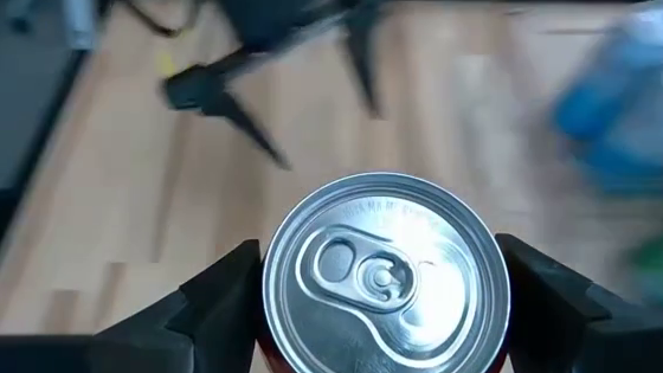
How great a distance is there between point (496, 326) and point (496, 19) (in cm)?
52.2

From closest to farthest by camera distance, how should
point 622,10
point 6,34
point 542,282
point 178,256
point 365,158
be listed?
point 542,282 < point 178,256 < point 365,158 < point 6,34 < point 622,10

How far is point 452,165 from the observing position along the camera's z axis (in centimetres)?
39.0

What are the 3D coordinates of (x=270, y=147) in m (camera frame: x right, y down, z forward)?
(-0.046, -0.029, 0.288)

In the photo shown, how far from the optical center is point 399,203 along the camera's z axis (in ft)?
0.315

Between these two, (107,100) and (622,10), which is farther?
(622,10)

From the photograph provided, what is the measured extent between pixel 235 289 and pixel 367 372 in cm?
3.2

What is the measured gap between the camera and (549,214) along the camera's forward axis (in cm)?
36.4

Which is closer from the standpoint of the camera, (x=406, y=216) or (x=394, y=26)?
(x=406, y=216)

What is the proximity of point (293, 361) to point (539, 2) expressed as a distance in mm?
601

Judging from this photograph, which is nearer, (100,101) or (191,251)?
(191,251)

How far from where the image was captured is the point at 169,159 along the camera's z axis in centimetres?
38.8

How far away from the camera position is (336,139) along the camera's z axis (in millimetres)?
404

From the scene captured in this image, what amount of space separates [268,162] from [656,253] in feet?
1.122

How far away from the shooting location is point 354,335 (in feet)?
0.266

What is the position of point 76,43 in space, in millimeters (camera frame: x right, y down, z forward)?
(-314, -176, 467)

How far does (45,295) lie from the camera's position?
0.316 meters

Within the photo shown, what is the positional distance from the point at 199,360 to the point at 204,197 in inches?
12.66

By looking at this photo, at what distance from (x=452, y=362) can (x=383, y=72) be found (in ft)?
1.354

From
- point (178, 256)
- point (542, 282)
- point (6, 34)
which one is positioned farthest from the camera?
point (6, 34)

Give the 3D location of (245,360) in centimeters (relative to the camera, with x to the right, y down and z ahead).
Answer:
(-1.9, 3.9, 8.5)

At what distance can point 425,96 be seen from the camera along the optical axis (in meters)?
0.436

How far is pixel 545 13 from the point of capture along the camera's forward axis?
51.1 centimetres
